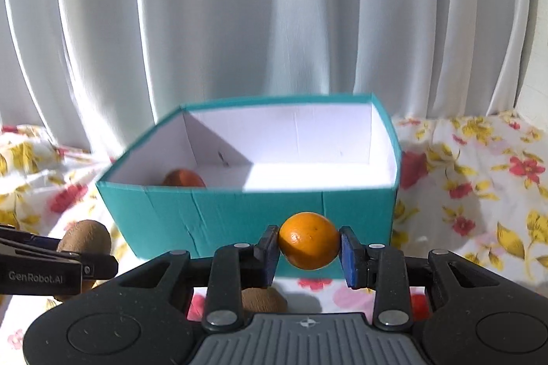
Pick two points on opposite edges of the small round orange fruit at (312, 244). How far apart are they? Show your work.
Physical size: about 2.7 cm
Opposite edges: (291, 216), (327, 264)
Size in pixels = sqrt((327 - 291)^2 + (264 - 216)^2) = 60 px
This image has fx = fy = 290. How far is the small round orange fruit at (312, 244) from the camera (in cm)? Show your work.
Distance = focal length * physical size / size in pixels = 290 * 2.7 / 60 = 13.1 cm
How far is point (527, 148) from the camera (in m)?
0.42
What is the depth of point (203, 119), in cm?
41.4
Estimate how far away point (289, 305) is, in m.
0.24
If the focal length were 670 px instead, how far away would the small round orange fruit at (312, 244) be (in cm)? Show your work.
Distance = focal length * physical size / size in pixels = 670 * 2.7 / 60 = 30.2 cm
